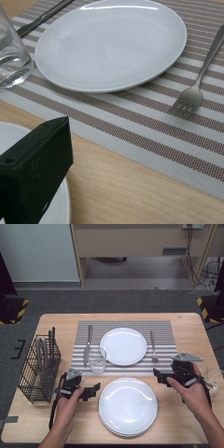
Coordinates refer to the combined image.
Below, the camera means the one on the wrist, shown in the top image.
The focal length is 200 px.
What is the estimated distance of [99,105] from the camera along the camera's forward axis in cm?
23.0

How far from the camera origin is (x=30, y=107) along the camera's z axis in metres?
0.249

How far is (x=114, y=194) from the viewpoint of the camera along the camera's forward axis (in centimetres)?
17.0

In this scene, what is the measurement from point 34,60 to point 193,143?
24.2cm

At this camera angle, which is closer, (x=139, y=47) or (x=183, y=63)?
(x=183, y=63)

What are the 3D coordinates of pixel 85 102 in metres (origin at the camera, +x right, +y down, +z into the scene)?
(-0.029, -0.011, 0.237)

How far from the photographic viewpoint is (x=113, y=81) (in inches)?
9.04

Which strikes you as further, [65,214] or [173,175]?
[173,175]

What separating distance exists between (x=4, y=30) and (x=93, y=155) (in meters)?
0.168

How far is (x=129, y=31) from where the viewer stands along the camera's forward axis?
0.967 feet

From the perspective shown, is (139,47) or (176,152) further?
(139,47)

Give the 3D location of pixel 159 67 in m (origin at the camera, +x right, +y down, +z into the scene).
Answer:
(0.054, -0.050, 0.223)

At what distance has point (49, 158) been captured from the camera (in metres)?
0.076

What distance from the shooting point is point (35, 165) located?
0.226ft

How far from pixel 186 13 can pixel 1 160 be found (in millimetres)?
330

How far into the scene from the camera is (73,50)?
292 millimetres

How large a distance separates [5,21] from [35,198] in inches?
9.04
